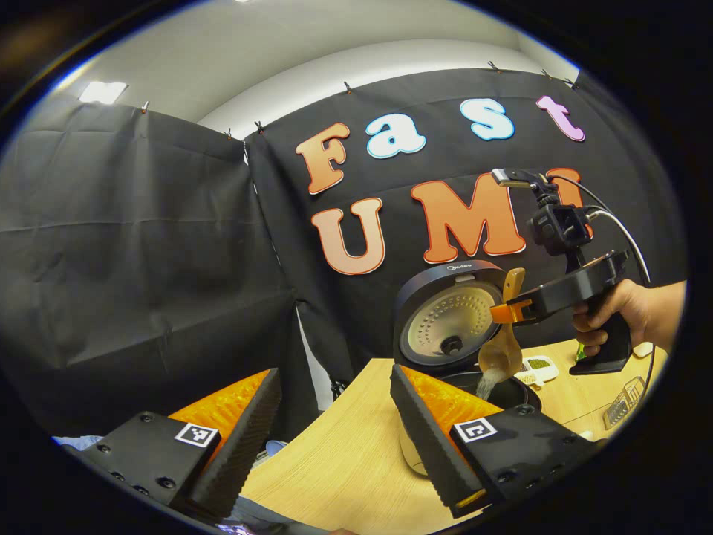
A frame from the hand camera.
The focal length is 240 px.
Question: closer one? pixel (310, 119) / the rice cooker near (455, 320)
Answer: The rice cooker near (455, 320).

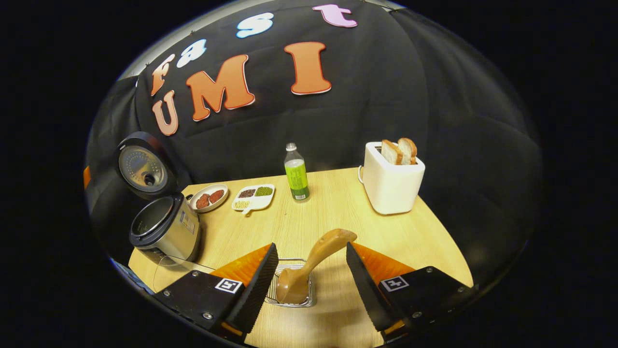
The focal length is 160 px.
Question: closer one? the white toaster near (392, 183) / pixel (435, 158)
Answer: The white toaster near (392, 183).

